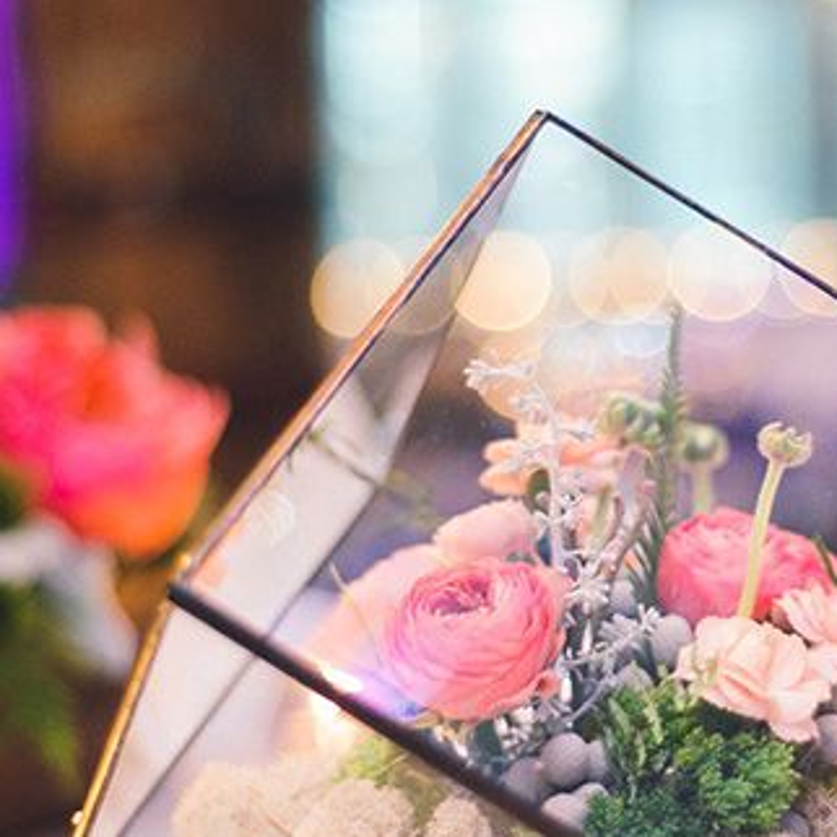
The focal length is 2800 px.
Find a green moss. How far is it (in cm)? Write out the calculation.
Location: (684, 775)
Opposite edges: (609, 775), (796, 778)
Size in the image = √((796 - 609)² + (778 - 775)²) = 187 px
Physical size ≈ 4.0 cm
Distance = focal length × physical size / size in the image = 2800 × 4.0 / 187 = 59.9 cm
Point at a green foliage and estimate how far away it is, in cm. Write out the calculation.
Location: (664, 461)
Opposite edges: (648, 593), (679, 313)
Size in the image = √((679 - 648)² + (593 - 313)²) = 282 px
Physical size ≈ 6.6 cm
Distance = focal length × physical size / size in the image = 2800 × 6.6 / 282 = 65.5 cm
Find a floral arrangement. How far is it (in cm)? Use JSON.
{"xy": [588, 734], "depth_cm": 59.8}
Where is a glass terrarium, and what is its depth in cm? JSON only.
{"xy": [588, 684], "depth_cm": 60.6}
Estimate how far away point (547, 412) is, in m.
0.648
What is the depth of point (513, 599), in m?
0.605
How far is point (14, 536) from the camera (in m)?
0.867
